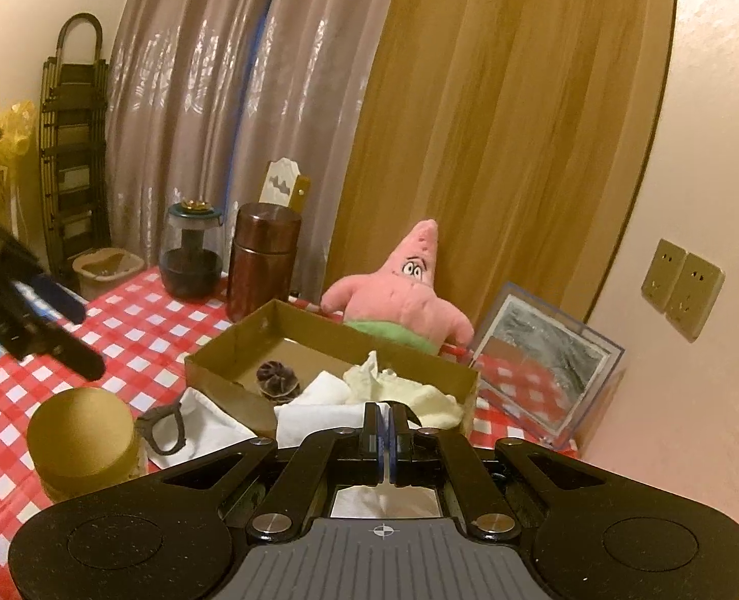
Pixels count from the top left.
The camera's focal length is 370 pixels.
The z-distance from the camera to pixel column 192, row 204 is 24 inches.
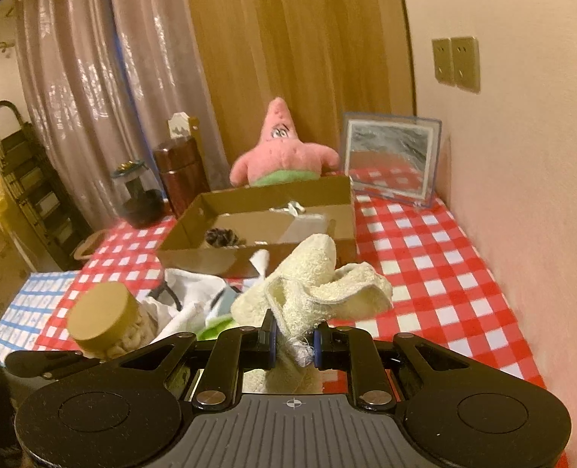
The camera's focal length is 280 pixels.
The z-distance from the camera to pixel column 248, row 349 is 3 inches.
